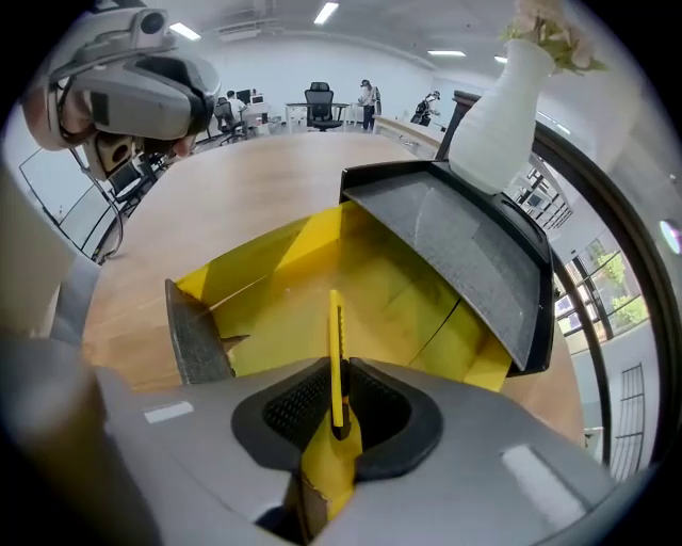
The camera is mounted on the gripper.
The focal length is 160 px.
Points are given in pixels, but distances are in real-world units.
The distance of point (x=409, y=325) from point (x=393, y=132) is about 151.7 cm.
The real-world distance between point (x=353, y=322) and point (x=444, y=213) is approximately 13.8 cm.
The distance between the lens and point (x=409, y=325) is 13.5 cm.
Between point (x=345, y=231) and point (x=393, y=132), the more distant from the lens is point (x=393, y=132).
